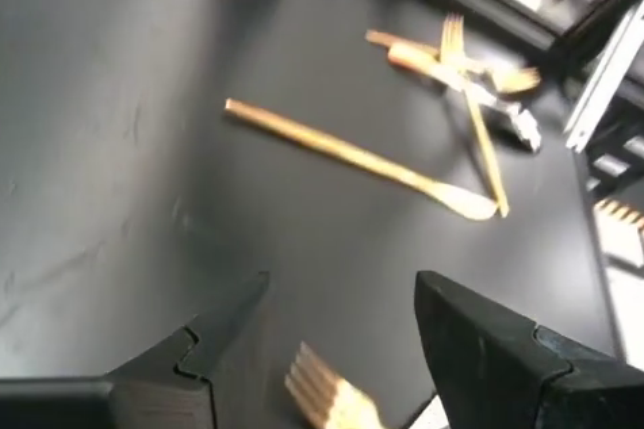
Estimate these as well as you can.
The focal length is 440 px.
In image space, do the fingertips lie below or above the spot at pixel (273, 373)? Above.
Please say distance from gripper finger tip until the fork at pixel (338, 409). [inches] Roughly 5.2 inches.
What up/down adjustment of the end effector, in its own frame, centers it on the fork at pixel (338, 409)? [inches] Down: 4.3 inches.
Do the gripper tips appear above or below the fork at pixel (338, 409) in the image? Above.
